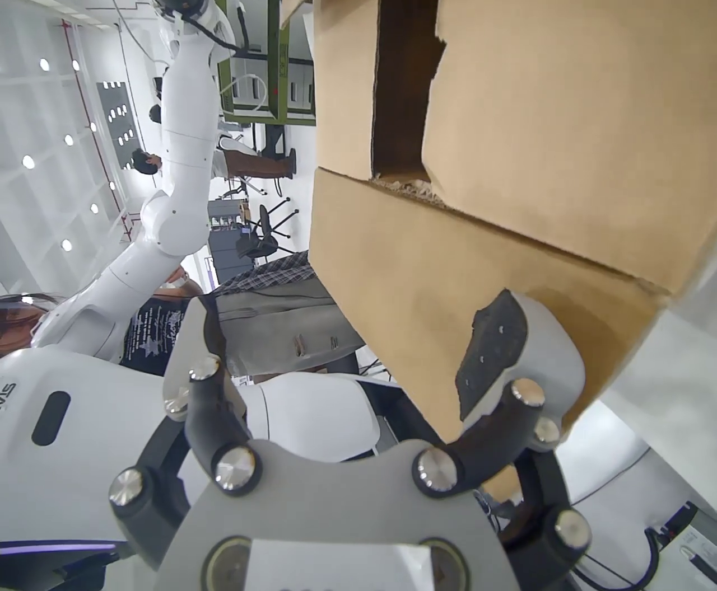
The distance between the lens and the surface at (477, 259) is 131 millimeters.
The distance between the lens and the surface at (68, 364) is 348 millimeters.
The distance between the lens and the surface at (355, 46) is 197 millimeters.
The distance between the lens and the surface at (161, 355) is 698 millimeters.
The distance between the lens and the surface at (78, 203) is 4499 millimeters.
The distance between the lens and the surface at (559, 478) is 66 millimeters.
